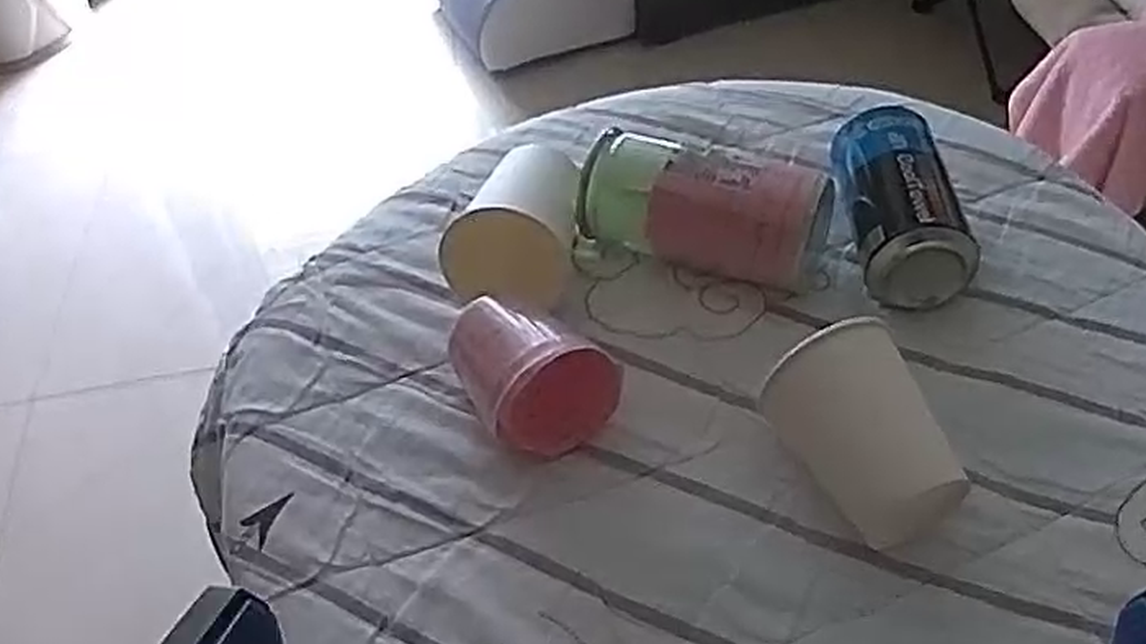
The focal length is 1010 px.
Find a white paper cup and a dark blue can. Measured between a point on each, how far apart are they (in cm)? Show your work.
White paper cup: pixel (844, 404), depth ≈ 43.9 cm
Dark blue can: pixel (908, 221), depth ≈ 52.6 cm
Difference in the image plane ≈ 10.0 cm
Depth difference = 52.6 − 43.9 = 8.7 cm
Distance = √(difference in the image plane² + depth difference²) = √(10.0² + 8.7²) = 13.3 cm
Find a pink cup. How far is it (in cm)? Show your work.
Location: (545, 389)
Edges: (451, 335), (604, 427)
Span in pixels = √((604 − 451)² + (427 − 335)²) = 179 px
Physical span ≈ 8.7 cm
Depth = focal length × physical span / span in pixels = 1010 × 8.7 / 179 = 49.1 cm
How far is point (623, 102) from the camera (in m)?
0.697
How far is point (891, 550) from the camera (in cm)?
44.6
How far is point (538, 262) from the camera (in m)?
0.526
